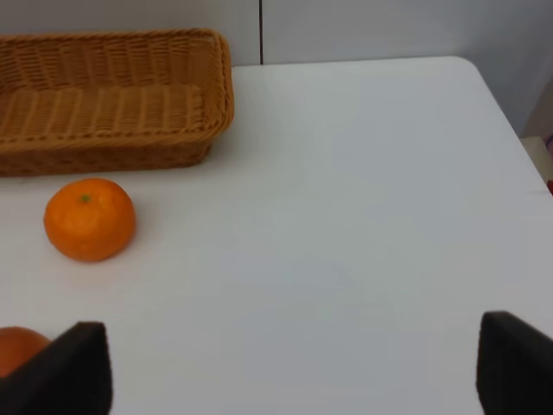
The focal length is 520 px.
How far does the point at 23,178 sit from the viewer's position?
52.5 cm

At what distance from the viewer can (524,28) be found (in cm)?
67.9

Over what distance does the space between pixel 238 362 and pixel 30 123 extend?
362 mm

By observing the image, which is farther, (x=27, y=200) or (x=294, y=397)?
(x=27, y=200)

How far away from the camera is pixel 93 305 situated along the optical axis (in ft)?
1.405

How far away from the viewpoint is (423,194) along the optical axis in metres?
0.518

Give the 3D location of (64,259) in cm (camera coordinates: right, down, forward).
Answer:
(-18.5, 4.4, 45.9)

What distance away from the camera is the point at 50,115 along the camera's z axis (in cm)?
58.2

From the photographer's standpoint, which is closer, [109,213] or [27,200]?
[109,213]

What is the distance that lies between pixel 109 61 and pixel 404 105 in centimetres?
34.3

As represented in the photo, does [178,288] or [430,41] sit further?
[430,41]

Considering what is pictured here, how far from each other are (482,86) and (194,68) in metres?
0.347

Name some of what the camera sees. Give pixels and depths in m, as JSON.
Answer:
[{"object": "orange", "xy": [89, 218], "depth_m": 0.428}]

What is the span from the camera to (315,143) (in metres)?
0.568

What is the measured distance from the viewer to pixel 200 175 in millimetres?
534

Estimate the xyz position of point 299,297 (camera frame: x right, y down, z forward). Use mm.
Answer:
(17, 74, 436)

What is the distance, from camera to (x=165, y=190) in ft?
1.699

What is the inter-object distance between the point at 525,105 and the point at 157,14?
1.751 feet
